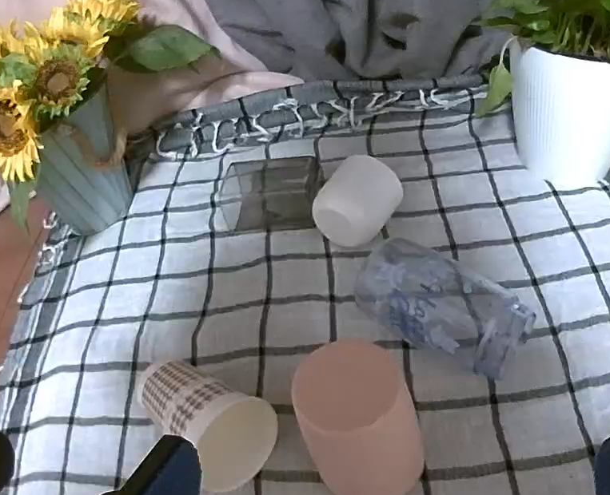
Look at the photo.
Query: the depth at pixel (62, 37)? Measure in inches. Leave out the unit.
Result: 17.1
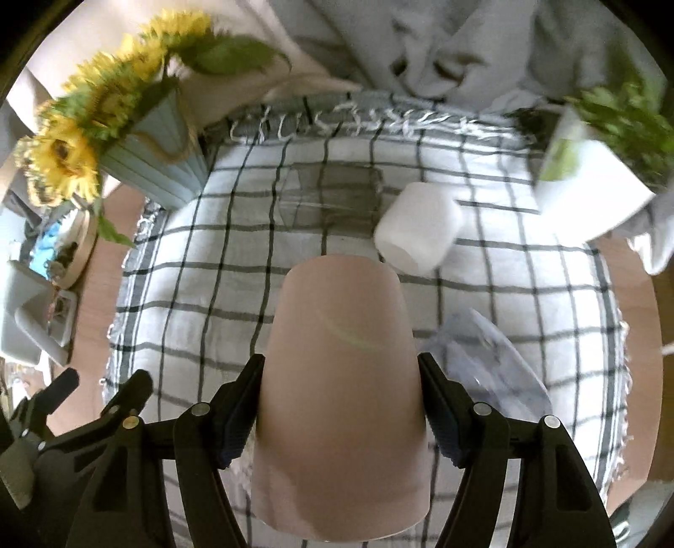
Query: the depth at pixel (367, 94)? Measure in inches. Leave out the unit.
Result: 11.4
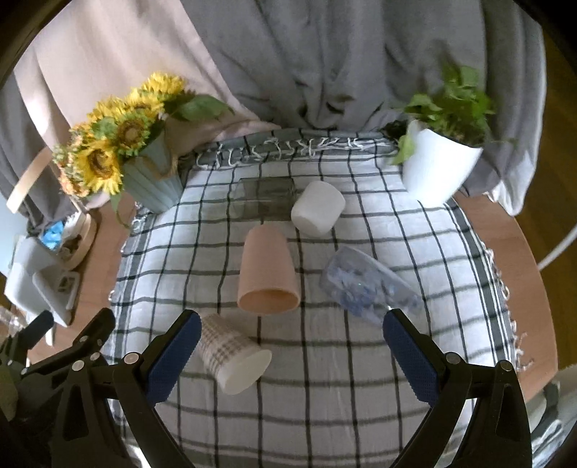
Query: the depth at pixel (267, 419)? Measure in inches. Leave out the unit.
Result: 8.3
